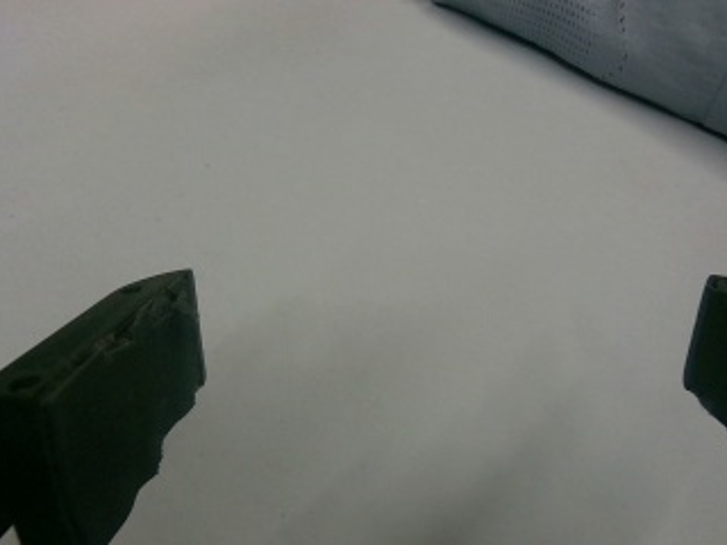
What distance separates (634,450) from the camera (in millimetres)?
142

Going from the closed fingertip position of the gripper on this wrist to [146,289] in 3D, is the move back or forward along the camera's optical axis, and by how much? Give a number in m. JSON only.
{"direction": "back", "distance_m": 0.032}

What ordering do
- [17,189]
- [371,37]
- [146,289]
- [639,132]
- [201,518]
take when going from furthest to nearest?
1. [371,37]
2. [639,132]
3. [17,189]
4. [201,518]
5. [146,289]

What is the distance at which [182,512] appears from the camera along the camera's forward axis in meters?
0.130

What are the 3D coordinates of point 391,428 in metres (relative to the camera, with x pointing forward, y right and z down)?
(0.145, 0.009, 0.046)

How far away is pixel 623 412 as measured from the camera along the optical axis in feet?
0.491

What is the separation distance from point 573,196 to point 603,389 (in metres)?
0.093

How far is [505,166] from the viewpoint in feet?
0.728

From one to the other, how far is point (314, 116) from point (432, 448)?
0.164 m

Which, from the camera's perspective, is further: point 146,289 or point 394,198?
point 394,198

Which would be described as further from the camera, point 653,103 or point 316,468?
point 653,103

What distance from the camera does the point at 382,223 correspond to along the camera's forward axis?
0.646ft

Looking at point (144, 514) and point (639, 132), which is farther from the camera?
point (639, 132)

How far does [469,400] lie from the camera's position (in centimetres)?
15.1

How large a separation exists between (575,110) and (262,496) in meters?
0.235

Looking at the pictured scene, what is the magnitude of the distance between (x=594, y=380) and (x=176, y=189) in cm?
17.2

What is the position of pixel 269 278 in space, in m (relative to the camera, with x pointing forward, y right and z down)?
(0.178, -0.033, 0.002)

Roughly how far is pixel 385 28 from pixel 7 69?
197 mm

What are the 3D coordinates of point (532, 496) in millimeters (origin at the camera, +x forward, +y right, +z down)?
(134, 47, 62)

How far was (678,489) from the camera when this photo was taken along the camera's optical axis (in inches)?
5.31

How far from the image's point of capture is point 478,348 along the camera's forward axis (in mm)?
163

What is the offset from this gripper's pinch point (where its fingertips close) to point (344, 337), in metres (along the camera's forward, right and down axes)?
(0.051, -0.024, 0.014)

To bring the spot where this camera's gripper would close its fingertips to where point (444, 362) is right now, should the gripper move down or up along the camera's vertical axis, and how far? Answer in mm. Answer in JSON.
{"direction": "down", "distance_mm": 22}

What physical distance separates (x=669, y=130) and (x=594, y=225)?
0.312ft

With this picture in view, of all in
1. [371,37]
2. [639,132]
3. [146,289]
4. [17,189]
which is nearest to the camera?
[146,289]

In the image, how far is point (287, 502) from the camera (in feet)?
0.432

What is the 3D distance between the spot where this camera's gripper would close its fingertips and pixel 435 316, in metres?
0.058
